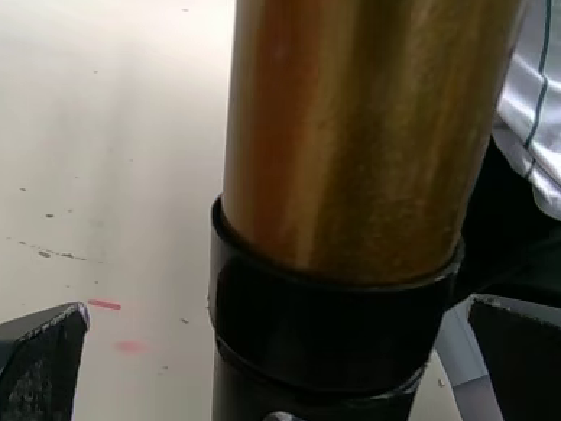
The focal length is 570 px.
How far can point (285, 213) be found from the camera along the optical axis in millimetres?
68

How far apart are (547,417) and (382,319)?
0.031 m

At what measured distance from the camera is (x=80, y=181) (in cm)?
23.8

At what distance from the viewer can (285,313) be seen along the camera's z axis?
6.9cm

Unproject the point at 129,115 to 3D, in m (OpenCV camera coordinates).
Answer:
(-0.081, -0.050, 0.297)

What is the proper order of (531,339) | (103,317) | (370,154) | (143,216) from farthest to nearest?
(143,216), (103,317), (531,339), (370,154)

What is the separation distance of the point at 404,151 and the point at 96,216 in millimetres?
183

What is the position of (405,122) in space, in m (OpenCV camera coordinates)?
(0.013, -0.009, 0.064)

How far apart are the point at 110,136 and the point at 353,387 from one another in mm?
231

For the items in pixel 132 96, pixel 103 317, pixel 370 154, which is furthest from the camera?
pixel 132 96

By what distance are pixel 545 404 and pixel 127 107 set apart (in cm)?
26.5

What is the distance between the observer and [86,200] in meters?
0.230

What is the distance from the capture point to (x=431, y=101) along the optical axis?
0.064 meters

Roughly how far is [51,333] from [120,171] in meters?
0.183

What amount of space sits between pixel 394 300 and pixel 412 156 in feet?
0.057

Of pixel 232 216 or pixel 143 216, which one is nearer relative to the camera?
pixel 232 216

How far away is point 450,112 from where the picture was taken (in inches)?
2.57

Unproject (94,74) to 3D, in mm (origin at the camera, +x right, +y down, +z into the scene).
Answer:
(-107, -78, 321)

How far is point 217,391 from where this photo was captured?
0.082 m

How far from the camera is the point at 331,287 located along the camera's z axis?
6.8 centimetres

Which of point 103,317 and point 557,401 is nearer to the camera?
point 557,401

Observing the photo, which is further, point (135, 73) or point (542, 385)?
point (135, 73)

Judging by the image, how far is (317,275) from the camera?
6.9cm
